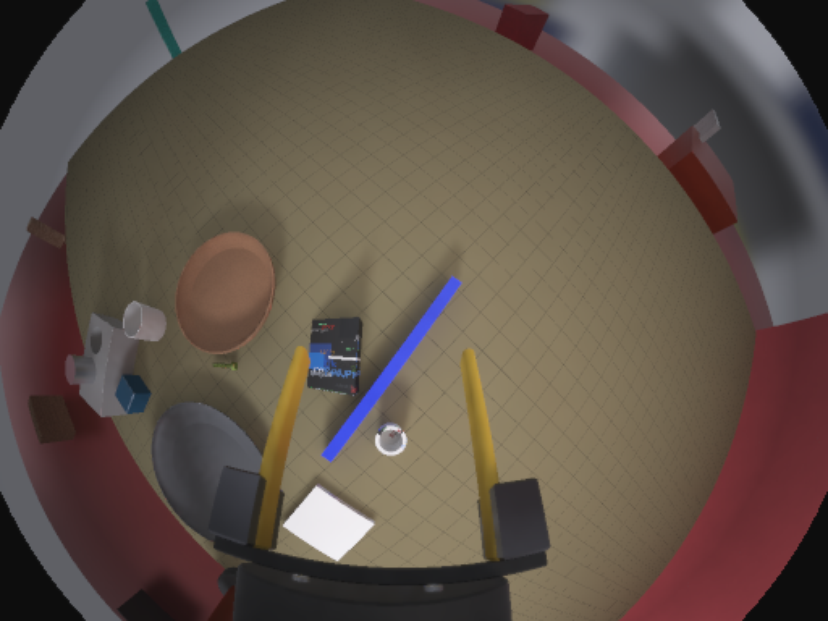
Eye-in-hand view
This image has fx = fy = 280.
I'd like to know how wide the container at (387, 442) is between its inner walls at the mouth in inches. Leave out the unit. 0.9
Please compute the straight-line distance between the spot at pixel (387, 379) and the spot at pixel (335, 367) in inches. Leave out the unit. 2.0
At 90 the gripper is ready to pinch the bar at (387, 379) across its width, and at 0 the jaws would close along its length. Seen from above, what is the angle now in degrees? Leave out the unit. 55
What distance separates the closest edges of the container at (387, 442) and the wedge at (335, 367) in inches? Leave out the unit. 1.6
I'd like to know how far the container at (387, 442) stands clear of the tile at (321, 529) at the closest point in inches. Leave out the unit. 3.3
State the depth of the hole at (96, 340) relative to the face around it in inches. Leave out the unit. 0.8
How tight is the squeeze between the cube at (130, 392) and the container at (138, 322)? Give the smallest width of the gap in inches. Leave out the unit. 2.2
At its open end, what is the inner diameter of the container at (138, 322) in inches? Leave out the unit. 1.6
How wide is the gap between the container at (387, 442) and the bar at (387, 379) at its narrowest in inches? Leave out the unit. 0.7
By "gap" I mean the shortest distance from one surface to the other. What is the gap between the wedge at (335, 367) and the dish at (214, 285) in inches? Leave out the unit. 1.8
